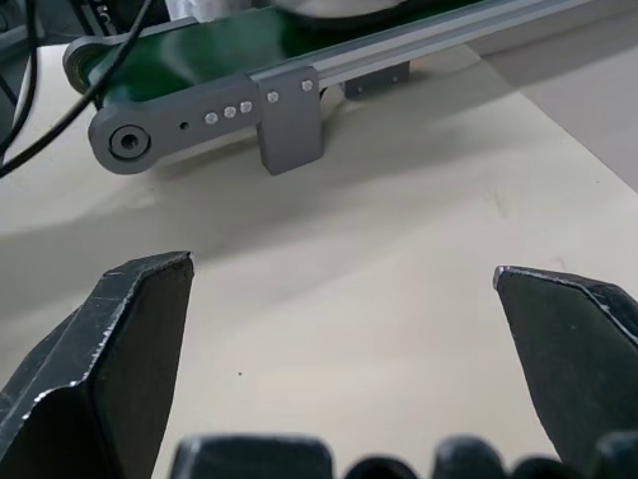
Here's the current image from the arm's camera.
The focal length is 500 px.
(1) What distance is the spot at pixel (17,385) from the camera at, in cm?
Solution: 5.8 centimeters
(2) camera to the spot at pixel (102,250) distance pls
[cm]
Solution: 28.8 centimeters
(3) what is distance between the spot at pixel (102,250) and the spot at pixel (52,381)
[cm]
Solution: 24.9 centimeters
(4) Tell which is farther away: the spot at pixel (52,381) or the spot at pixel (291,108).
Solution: the spot at pixel (291,108)
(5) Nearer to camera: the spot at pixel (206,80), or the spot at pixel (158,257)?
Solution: the spot at pixel (158,257)
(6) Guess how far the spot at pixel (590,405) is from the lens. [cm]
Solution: 7.5 centimeters
